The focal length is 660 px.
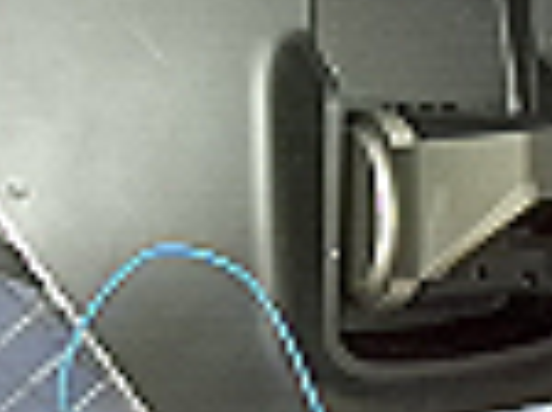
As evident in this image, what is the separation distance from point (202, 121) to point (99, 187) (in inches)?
2.89

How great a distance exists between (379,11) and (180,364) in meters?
0.294

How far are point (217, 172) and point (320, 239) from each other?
3.03 inches

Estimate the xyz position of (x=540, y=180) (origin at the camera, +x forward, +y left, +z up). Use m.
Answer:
(0.274, -0.115, 0.011)

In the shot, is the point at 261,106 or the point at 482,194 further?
the point at 261,106

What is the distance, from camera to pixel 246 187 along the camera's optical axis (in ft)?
1.400

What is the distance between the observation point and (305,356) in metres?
0.425

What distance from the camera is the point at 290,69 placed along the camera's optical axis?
42.7cm

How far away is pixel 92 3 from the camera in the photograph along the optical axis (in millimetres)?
404

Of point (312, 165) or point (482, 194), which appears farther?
point (312, 165)

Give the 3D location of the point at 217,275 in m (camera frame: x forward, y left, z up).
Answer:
(0.417, 0.035, -0.043)

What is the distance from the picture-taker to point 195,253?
41.3cm

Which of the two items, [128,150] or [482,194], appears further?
[128,150]

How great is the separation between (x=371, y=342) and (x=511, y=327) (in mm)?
116

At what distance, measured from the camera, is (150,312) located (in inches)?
15.90

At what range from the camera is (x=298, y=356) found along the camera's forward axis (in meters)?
0.395

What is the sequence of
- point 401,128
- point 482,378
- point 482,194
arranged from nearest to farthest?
point 482,194 < point 401,128 < point 482,378

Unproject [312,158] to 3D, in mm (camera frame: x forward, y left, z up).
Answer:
(411, -24, 30)

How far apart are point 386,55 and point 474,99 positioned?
0.271 feet

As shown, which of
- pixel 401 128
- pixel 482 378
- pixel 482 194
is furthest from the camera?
pixel 482 378

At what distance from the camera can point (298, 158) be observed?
1.374 ft

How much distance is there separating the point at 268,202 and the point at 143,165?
8.0 centimetres

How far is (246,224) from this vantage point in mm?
426
